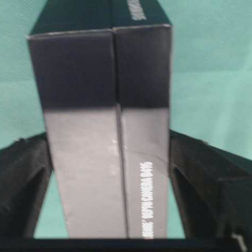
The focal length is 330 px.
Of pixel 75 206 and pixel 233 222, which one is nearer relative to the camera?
pixel 233 222

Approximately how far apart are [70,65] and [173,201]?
219mm

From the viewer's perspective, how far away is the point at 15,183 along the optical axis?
0.364 ft

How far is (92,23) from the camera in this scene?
0.109 metres

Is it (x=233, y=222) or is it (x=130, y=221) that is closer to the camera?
(x=233, y=222)

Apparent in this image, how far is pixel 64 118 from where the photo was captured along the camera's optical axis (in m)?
0.120

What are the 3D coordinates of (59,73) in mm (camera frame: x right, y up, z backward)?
(-22, 17, -110)

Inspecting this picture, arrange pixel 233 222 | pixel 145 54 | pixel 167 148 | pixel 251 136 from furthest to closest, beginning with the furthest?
pixel 251 136
pixel 167 148
pixel 145 54
pixel 233 222

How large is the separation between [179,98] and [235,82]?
0.041m

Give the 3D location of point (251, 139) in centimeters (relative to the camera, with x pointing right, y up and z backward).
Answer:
(10.1, -1.1, -27.6)

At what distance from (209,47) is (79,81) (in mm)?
137

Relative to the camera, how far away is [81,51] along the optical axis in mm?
106

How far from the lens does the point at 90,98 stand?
0.116 meters

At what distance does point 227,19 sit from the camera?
215 millimetres

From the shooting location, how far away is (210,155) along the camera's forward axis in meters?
0.119

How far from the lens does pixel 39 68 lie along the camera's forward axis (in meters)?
0.108

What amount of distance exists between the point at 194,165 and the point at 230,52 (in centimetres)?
13.8
